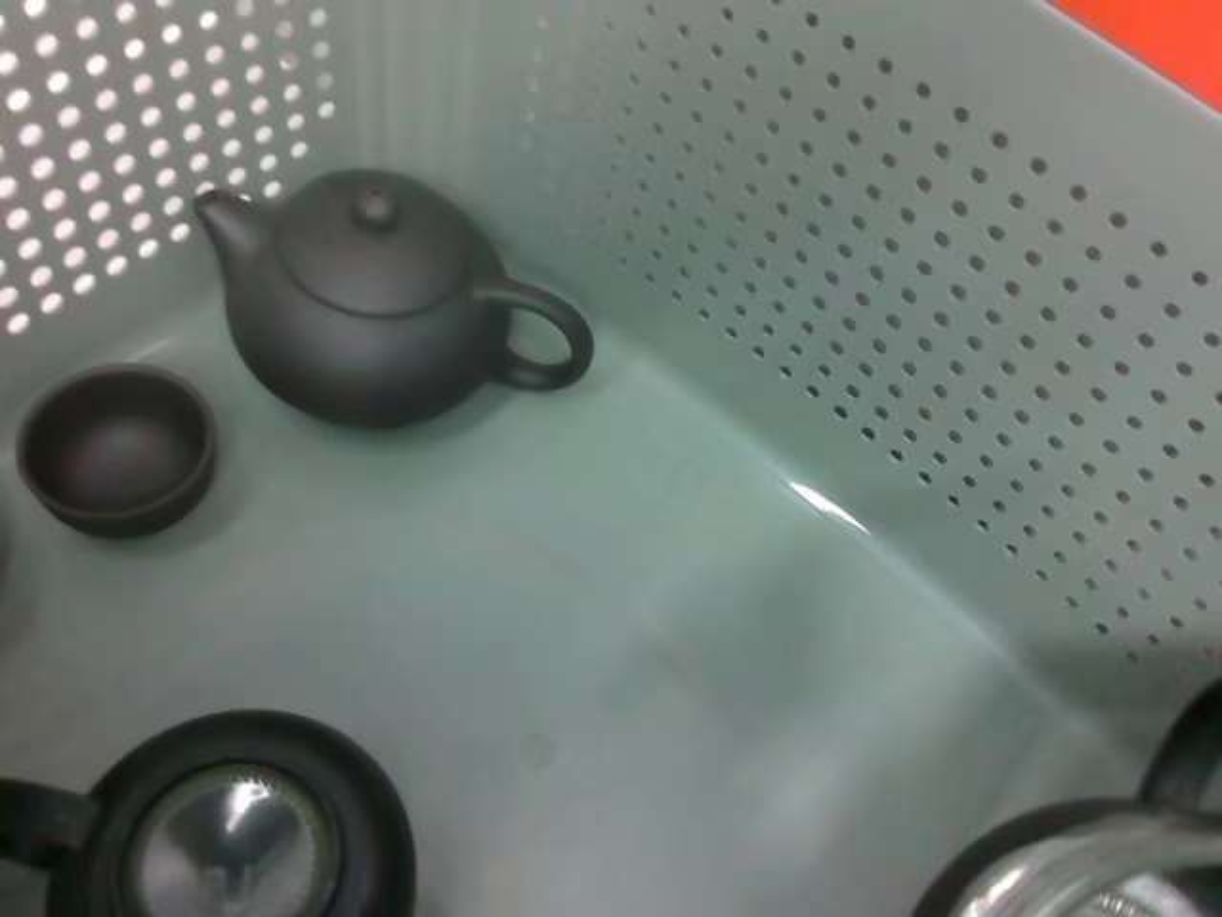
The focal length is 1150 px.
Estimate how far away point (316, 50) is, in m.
0.324
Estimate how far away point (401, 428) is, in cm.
34.9
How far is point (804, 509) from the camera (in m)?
0.358
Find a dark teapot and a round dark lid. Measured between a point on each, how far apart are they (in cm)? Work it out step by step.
Dark teapot: pixel (371, 300), depth ≈ 31.7 cm
Round dark lid: pixel (371, 243), depth ≈ 32.0 cm
Offset across the image ≈ 1.6 cm
Depth offset = 32.0 − 31.7 = 0.3 cm
Distance = √(offset across the image² + depth offset²) = √(1.6² + 0.3²) = 1.6 cm
